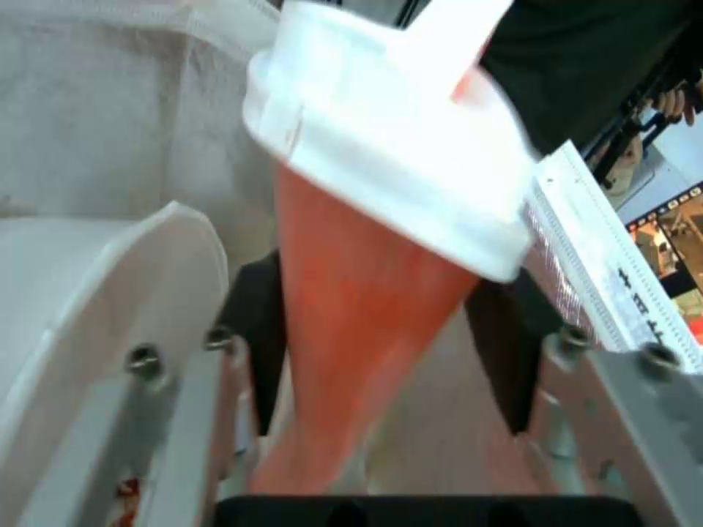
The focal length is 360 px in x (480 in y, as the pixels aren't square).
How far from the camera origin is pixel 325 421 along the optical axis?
117mm

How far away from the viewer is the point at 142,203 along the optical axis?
0.250 metres

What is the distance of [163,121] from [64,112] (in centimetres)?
4.9

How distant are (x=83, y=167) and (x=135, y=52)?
66 mm

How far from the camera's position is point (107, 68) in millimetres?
184

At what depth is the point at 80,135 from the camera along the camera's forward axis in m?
0.198

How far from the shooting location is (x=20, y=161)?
0.619 feet

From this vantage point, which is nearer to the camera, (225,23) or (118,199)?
(225,23)

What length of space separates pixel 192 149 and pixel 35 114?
0.259 ft

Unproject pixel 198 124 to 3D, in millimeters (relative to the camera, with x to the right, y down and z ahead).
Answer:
(-98, -65, 225)

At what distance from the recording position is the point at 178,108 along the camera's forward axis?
218 millimetres

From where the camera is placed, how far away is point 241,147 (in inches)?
9.45

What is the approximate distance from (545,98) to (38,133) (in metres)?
0.687

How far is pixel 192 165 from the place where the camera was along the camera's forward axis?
0.799 feet

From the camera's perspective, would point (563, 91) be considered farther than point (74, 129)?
Yes

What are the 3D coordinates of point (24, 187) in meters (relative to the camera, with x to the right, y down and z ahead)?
(-0.184, -0.031, 0.198)

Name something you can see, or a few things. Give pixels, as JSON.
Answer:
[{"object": "cup", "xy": [366, 315]}]

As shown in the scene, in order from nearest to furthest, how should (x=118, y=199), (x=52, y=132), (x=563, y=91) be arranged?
(x=52, y=132) < (x=118, y=199) < (x=563, y=91)
